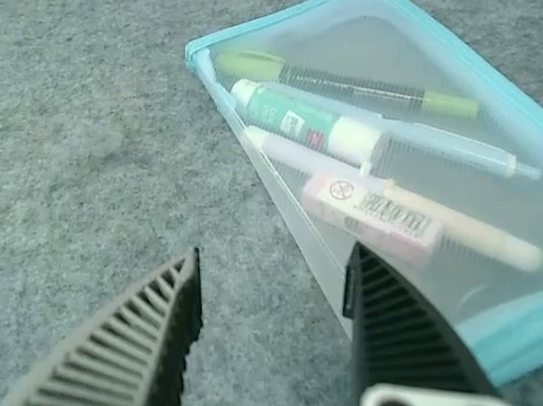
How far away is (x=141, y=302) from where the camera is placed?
10.6cm

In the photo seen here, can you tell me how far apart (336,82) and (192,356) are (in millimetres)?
151

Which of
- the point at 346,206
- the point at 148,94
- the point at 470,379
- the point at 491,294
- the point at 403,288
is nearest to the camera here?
the point at 470,379

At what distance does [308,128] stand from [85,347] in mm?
171

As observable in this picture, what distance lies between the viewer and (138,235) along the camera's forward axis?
0.829 ft

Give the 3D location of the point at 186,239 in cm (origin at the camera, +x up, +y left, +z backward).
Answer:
(-1.8, 4.1, -24.7)

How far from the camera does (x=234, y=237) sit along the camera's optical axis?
0.24m

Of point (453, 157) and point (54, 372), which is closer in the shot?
point (54, 372)

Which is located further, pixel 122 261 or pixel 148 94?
pixel 148 94

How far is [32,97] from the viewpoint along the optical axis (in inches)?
12.87

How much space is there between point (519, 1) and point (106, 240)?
11.12 inches

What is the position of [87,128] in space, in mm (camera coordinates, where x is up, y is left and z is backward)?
(45, 111, -302)

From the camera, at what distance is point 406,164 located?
0.23 meters

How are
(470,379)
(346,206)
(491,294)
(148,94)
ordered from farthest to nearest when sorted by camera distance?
(148,94) > (346,206) > (491,294) > (470,379)

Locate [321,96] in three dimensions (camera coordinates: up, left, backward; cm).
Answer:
(5.4, -2.5, -25.7)

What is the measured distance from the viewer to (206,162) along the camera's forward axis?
27.4 cm

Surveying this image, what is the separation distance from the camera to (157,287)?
4.50 inches

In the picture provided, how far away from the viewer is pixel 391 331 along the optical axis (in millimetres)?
97

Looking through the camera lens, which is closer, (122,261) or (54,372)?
(54,372)

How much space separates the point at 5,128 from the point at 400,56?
241 mm

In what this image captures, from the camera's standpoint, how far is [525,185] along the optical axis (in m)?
0.21

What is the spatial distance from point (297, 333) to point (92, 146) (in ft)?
0.54

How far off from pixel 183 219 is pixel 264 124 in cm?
6.3
